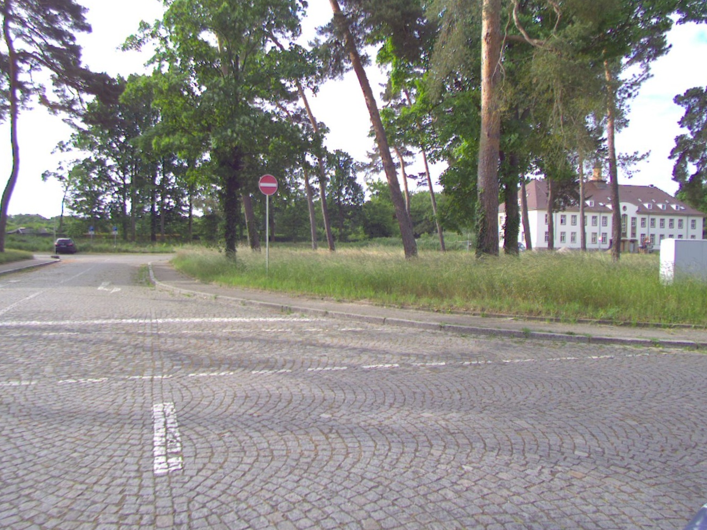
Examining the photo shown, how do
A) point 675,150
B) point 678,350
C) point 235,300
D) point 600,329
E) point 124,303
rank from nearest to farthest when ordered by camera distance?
point 678,350
point 600,329
point 124,303
point 235,300
point 675,150

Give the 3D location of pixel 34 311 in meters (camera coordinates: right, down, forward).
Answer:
(-6.57, 0.93, 10.23)

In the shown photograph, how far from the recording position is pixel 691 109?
6832 centimetres

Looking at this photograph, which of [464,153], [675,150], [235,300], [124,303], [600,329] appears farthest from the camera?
[675,150]

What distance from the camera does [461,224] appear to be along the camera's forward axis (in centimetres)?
2571

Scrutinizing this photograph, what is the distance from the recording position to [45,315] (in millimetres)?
9734

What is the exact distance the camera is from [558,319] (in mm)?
10851

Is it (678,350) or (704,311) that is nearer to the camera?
(678,350)

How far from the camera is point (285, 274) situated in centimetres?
1488

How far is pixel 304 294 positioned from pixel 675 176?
69.0 meters

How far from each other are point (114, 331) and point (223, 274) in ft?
31.3

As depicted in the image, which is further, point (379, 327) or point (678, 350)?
point (379, 327)

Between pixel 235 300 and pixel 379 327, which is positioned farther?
pixel 235 300

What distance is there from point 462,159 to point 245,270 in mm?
12584

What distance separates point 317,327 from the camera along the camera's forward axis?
381 inches

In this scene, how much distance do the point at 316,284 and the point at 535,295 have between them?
5.41 metres

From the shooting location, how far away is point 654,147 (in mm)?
13838

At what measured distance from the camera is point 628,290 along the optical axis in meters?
11.3

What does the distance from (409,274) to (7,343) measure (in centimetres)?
849

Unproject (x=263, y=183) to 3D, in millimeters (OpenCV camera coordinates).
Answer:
(-2702, -2359, 15472)

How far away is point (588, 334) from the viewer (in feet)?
31.1

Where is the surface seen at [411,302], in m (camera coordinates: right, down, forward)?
(1.27, 0.80, 12.04)

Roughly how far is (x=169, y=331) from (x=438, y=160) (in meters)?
18.8
